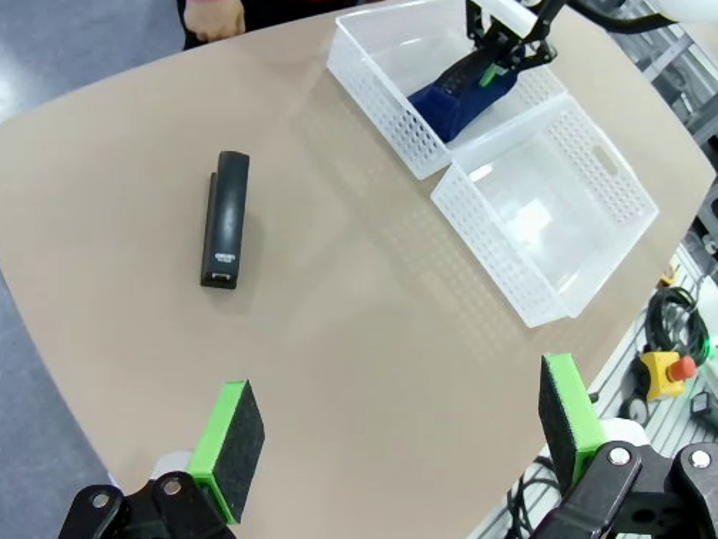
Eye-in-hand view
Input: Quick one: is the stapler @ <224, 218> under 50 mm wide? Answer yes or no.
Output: Yes
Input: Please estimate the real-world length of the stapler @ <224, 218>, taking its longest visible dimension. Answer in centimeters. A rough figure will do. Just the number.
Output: 12
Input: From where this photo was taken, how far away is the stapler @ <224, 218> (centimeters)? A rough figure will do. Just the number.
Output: 43
